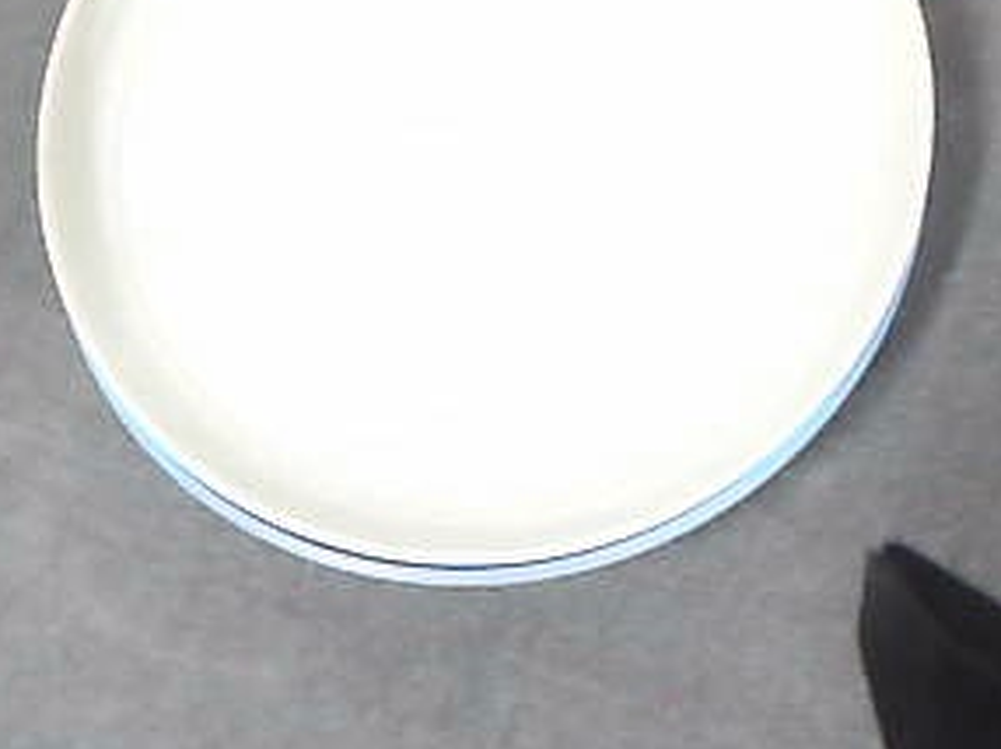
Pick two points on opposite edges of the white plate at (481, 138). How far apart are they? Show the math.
Real span ≈ 20.8 cm
Opposite edges: (40, 145), (929, 145)
Span in pixels = 929 − 40 = 889 px
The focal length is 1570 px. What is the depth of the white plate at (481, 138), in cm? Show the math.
Depth = focal length × real span ÷ span in pixels = 1570 × 20.8 ÷ 889 = 36.7 cm
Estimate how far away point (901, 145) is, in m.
0.345
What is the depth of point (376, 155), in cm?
39.0
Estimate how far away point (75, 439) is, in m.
0.382
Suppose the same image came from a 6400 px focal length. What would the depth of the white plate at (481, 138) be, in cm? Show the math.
Depth = focal length × real span ÷ span in pixels = 6400 × 20.8 ÷ 889 = 149.7 cm
